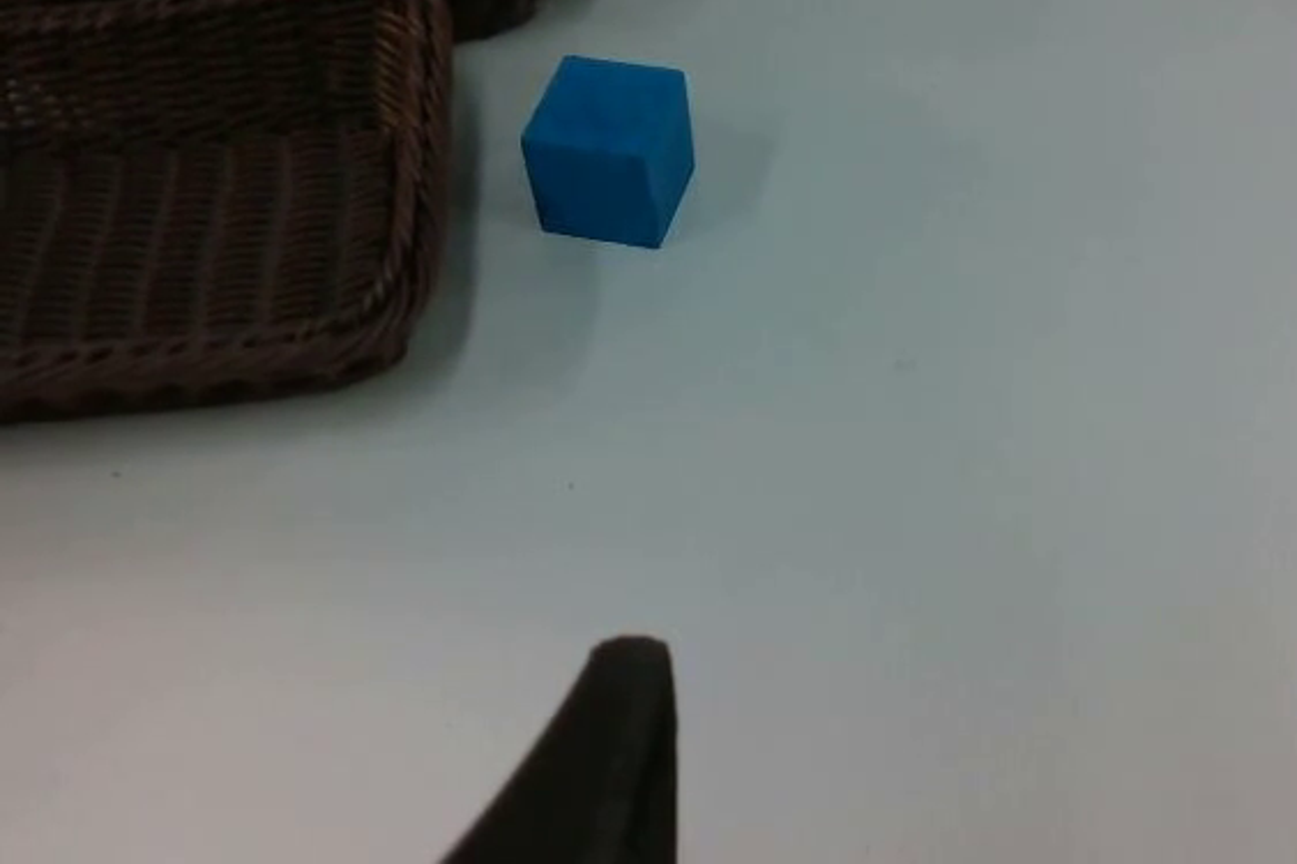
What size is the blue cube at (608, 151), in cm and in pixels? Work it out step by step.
Physical span ≈ 6.8 cm
Endpoints: (597, 241), (619, 63)
Span in the image = √((619 − 597)² + (241 − 63)²) = 179 px
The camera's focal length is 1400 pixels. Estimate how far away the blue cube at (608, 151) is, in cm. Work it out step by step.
Distance = focal length × physical span / span in the image = 1400 × 6.8 / 179 = 53.2 cm
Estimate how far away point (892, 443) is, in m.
0.472
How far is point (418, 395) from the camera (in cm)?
50.0
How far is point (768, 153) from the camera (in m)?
0.569
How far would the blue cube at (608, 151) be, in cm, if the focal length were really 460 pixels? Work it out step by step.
Distance = focal length × physical span / span in the image = 460 × 6.8 / 179 = 17.5 cm
